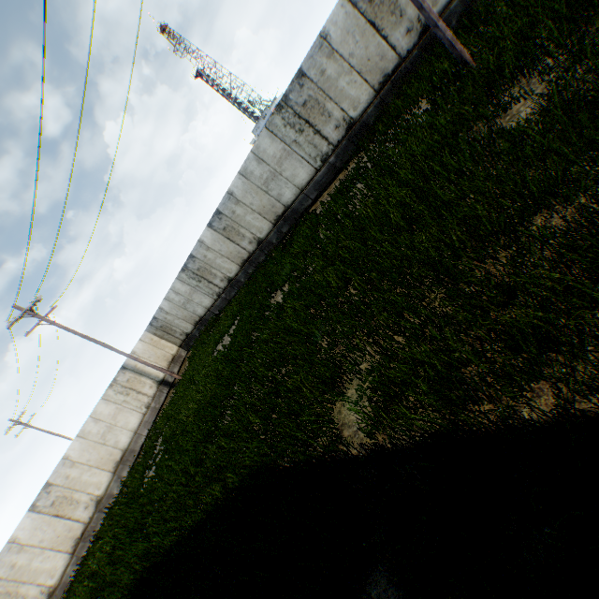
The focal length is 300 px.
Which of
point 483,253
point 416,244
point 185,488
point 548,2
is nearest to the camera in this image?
point 483,253

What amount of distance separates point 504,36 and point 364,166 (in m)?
4.84

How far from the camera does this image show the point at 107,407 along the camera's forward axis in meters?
19.3

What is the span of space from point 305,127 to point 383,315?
10.6 m

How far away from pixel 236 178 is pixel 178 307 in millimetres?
10889

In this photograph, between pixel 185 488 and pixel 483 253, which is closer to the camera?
pixel 483 253

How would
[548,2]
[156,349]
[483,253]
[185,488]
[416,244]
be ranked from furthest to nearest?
[156,349], [185,488], [548,2], [416,244], [483,253]

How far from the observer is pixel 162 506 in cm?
927

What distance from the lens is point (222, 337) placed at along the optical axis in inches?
632

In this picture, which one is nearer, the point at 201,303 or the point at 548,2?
the point at 548,2

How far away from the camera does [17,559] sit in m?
14.0

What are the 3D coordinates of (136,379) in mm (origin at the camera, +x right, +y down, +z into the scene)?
(-11605, 5686, 21281)

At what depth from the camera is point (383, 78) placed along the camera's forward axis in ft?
36.7

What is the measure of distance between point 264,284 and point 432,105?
8652 millimetres

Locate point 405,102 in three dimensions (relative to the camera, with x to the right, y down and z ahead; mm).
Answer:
(3630, -6732, 10234)

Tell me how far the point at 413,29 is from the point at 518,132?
28.2 feet

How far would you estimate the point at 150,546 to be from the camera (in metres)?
8.14

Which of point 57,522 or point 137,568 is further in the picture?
point 57,522

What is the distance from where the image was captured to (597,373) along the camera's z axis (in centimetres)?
260

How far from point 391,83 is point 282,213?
7061 mm

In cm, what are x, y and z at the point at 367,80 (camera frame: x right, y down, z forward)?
(255, -826, 1127)

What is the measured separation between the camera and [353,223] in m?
8.20

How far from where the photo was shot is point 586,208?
10.6 feet
